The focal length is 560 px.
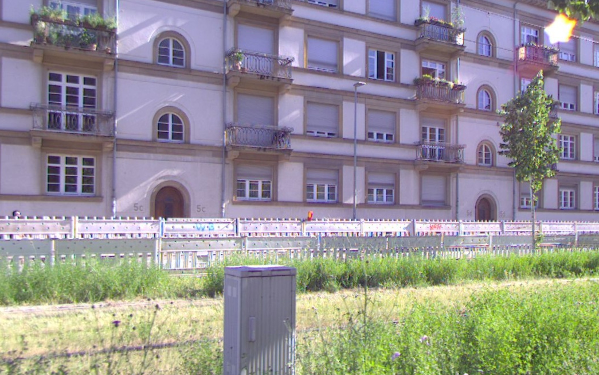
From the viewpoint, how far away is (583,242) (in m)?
20.7

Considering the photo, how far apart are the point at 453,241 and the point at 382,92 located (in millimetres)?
13827

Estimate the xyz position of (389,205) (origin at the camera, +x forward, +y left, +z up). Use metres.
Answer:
(30.06, -4.85, -0.93)

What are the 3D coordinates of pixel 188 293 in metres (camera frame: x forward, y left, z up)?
(10.96, 2.15, -1.96)

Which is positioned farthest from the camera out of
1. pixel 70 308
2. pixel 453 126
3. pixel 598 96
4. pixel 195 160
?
pixel 598 96

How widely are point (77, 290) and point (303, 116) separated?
18267mm

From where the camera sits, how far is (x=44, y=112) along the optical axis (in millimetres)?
22719

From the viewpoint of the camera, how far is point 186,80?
25.3 meters

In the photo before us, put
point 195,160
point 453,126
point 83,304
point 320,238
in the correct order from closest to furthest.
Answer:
point 83,304 → point 320,238 → point 195,160 → point 453,126

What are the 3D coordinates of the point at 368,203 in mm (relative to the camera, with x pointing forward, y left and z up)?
(29347, -3614, -774)

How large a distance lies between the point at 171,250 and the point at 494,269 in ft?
28.8

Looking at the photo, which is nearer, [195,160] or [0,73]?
[0,73]

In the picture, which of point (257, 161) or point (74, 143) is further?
point (257, 161)

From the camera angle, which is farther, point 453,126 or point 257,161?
point 453,126

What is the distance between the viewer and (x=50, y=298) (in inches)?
395

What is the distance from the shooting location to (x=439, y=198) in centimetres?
3197

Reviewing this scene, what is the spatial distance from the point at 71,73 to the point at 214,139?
628 centimetres

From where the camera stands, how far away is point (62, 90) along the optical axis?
23.1 meters

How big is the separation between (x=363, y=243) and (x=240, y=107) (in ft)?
41.4

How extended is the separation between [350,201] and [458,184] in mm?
7566

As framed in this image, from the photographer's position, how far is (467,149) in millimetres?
32832

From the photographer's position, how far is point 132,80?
24199 mm

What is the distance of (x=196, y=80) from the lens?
2553cm
